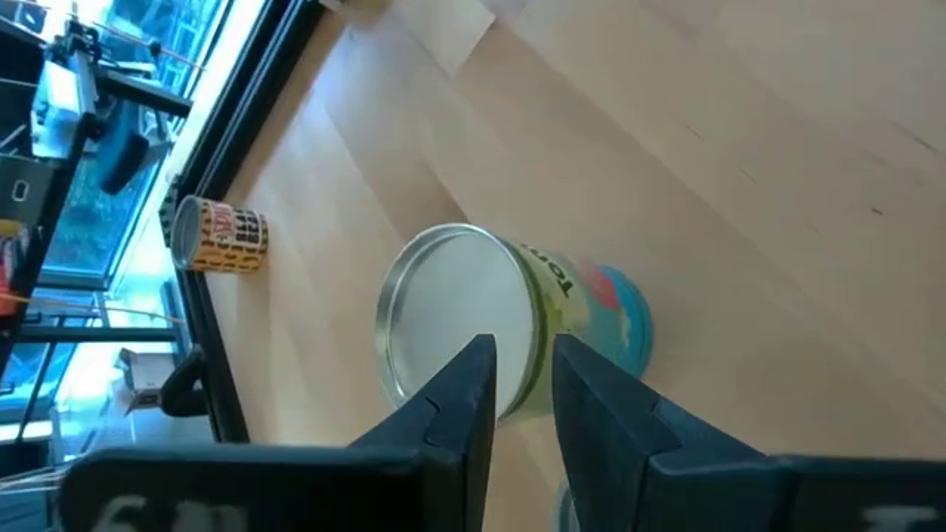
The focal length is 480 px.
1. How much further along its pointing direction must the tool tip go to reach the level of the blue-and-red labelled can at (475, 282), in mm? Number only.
42
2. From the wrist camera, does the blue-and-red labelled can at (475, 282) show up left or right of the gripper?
left
